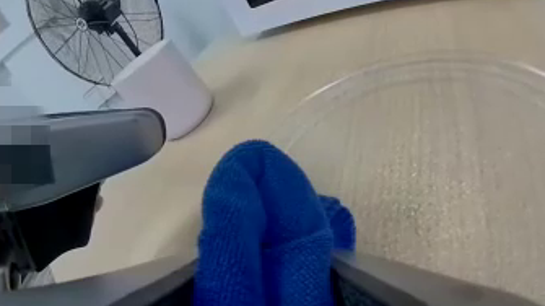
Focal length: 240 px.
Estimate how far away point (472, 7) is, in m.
0.197
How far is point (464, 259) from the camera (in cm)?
8.2
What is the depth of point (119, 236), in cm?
20.2
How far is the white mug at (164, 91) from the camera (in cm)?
25.3
